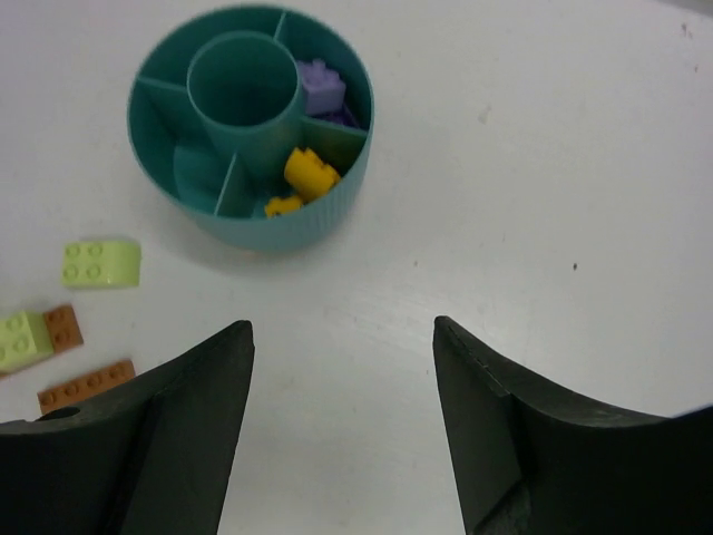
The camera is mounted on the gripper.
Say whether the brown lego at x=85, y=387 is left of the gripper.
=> yes
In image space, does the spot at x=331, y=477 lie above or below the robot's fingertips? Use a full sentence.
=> The spot at x=331, y=477 appears below the robot's fingertips in the picture.
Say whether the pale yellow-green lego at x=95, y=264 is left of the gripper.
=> yes
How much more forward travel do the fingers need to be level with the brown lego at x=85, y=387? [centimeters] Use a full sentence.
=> Moving straight along its axis, the tool tip reaches the level of the brown lego at x=85, y=387 after 5.5 centimeters.
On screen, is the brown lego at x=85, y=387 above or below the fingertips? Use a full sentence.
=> The brown lego at x=85, y=387 appears below the fingertips in the picture.
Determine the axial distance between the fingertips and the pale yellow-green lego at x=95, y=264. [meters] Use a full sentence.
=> The forward offset of the pale yellow-green lego at x=95, y=264 from the gripper's fingertips along the gripper's pointing direction is 0.127 meters.
